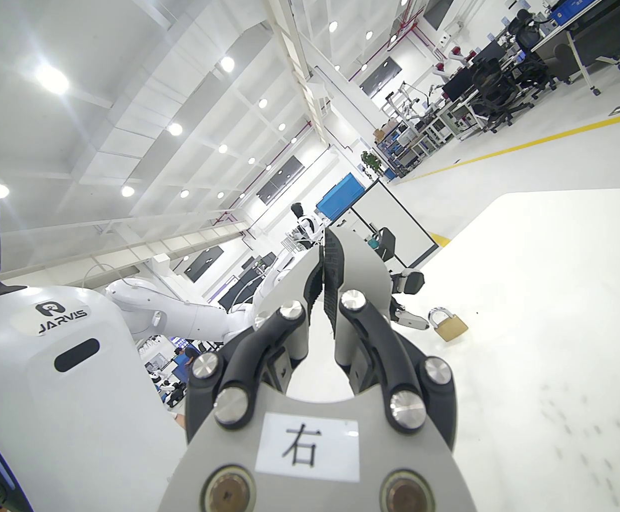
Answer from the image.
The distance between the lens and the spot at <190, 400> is 3 in.
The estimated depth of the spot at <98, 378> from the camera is 13 in.
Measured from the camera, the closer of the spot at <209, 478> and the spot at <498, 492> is the spot at <209, 478>.
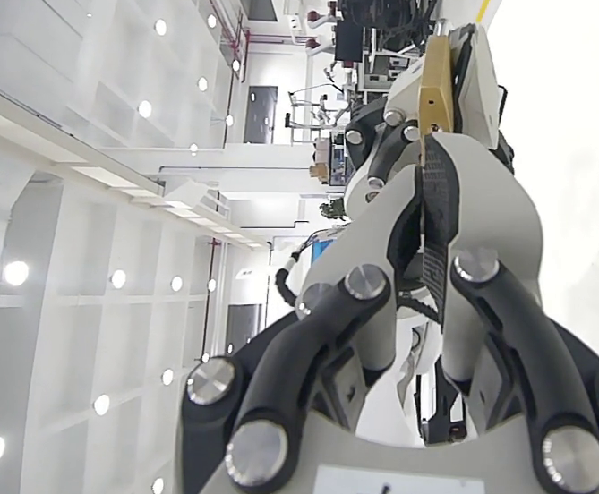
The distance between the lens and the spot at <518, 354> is 3 in.
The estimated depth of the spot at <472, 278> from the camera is 3 in.
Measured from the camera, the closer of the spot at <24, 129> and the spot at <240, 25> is the spot at <24, 129>.
